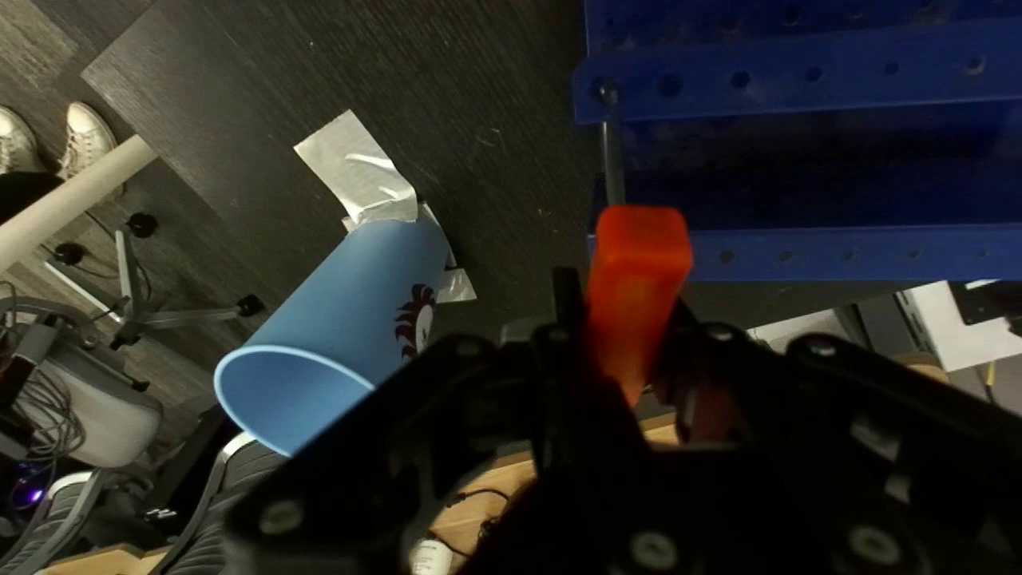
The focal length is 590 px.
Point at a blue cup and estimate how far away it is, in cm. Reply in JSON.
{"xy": [346, 330], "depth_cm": 26.8}
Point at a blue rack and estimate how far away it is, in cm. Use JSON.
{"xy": [750, 93], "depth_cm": 18.5}
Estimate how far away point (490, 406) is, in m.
0.12
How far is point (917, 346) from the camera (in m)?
1.08
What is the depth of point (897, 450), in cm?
10.7
